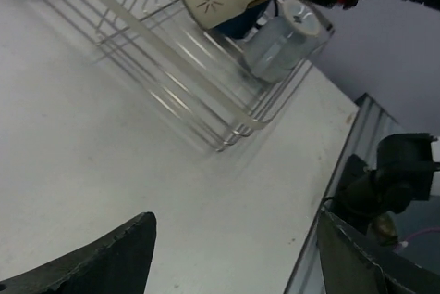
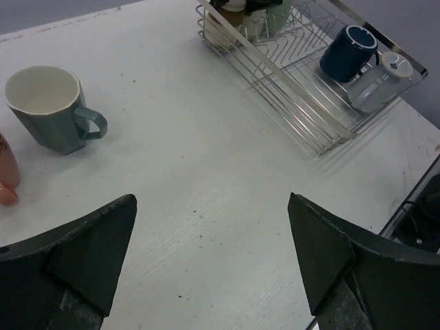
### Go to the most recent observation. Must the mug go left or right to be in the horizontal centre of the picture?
right

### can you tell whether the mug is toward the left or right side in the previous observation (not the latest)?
right

